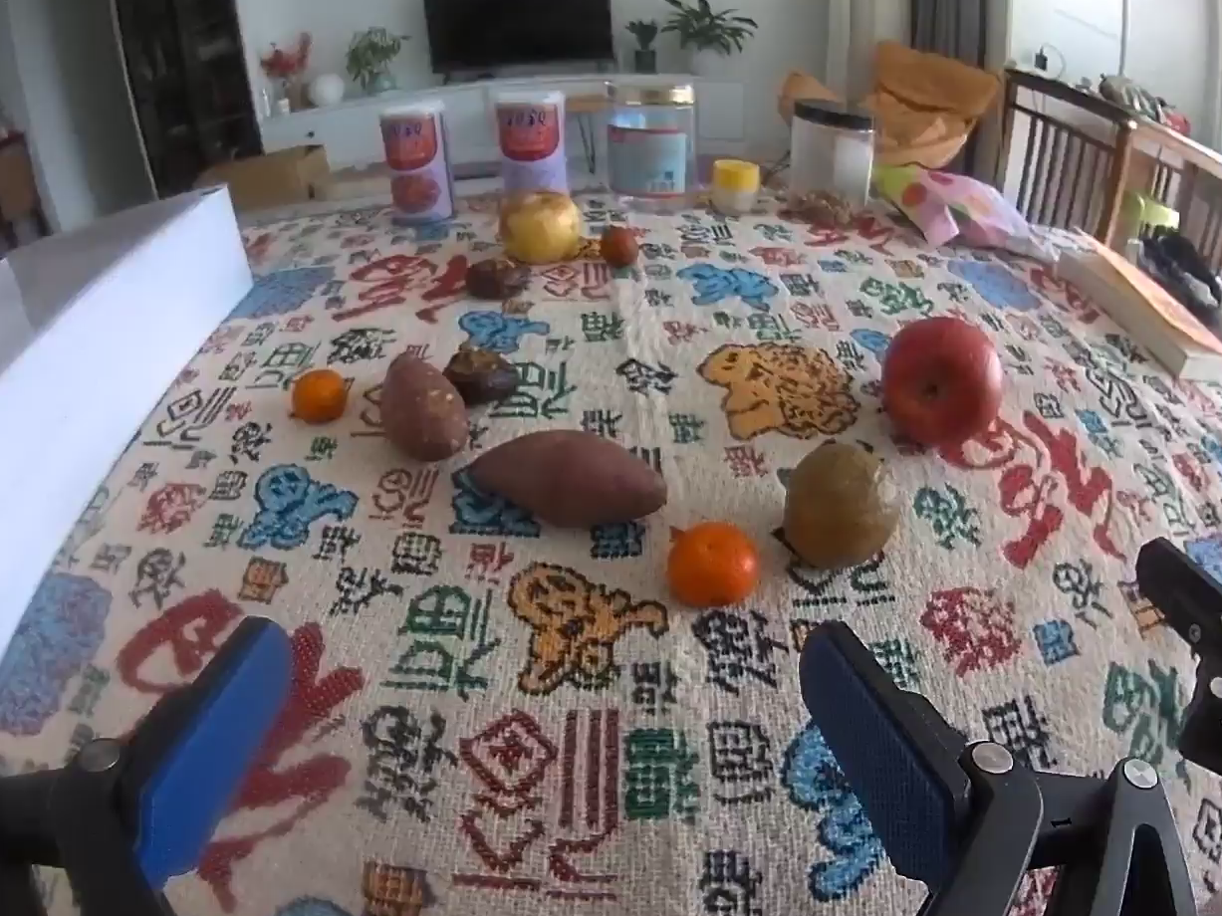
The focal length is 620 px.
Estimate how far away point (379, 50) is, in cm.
244.5
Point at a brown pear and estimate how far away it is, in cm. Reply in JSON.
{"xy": [840, 503], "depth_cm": 20.6}
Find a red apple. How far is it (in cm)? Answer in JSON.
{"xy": [941, 393], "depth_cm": 24.7}
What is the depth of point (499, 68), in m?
2.503
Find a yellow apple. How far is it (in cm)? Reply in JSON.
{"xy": [541, 226], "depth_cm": 44.3}
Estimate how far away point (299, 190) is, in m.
2.521
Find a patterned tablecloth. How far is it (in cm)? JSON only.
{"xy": [551, 747], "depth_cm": 18.4}
